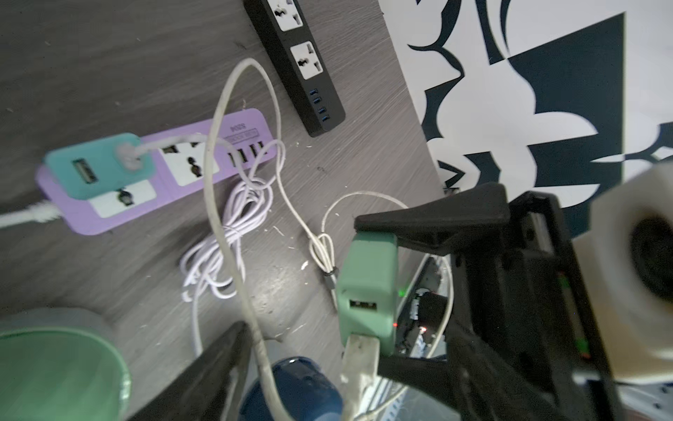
closest to lens, the sage-green block-shaped plug adapter at (x=364, y=262) or the surface at (x=100, y=25): the sage-green block-shaped plug adapter at (x=364, y=262)
deeper of the surface at (x=250, y=162) and the surface at (x=389, y=242): the surface at (x=250, y=162)
camera distance difference the surface at (x=461, y=305) vs the grubby white USB plug at (x=359, y=355): 47 millimeters
